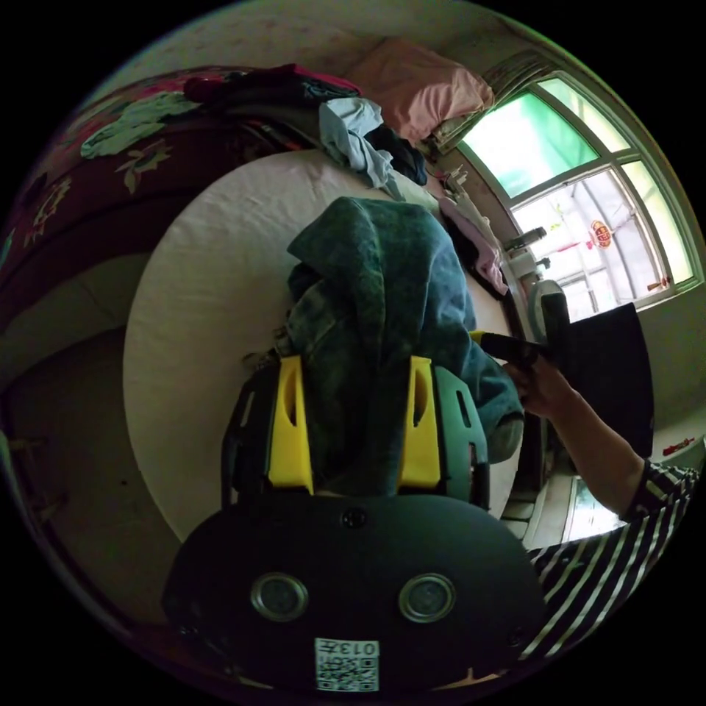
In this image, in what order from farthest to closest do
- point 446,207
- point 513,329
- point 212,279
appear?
1. point 513,329
2. point 446,207
3. point 212,279

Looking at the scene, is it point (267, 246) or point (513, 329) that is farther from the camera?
point (513, 329)

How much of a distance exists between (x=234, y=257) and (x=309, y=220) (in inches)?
4.57

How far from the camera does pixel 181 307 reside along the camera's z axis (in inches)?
5.27

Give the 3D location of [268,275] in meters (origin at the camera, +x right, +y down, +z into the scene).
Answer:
(-0.085, -0.083, 0.185)

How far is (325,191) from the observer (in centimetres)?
25.5

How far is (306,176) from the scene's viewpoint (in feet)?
0.79

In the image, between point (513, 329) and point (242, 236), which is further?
point (513, 329)

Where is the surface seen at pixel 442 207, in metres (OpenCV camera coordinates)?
(0.268, -0.463, 0.497)

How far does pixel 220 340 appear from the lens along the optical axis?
15.1 centimetres

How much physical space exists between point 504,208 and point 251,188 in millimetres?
1621

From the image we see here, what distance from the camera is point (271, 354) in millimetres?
168

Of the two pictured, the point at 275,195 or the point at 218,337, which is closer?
the point at 218,337

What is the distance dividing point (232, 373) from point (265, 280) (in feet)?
0.31

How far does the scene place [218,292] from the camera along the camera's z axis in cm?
15.4

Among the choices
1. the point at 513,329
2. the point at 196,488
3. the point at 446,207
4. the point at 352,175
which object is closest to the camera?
the point at 196,488

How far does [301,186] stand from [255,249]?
14.9 cm

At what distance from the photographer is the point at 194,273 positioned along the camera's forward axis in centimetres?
14.3

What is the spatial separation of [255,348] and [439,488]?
0.17m

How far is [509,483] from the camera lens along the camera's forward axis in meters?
0.45

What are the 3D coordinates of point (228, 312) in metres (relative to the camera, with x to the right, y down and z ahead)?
(-0.110, -0.040, 0.158)

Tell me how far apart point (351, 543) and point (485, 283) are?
686 mm

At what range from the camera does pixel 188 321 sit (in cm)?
13.6
